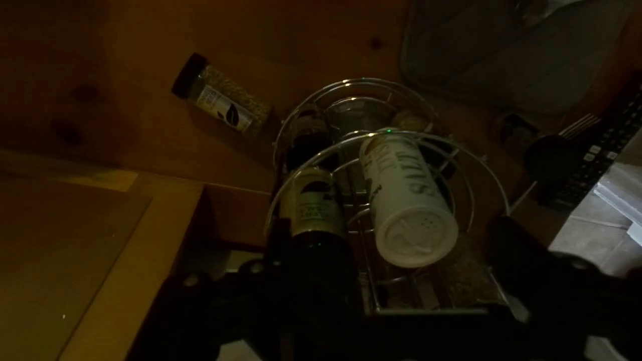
the dark-capped jar @ (316, 210) depth estimate (m)	0.210
range to the grey mat @ (507, 55) (m)	0.365
the white bottle width, estimated (m)	0.038
spice jar position in the image	(225, 100)
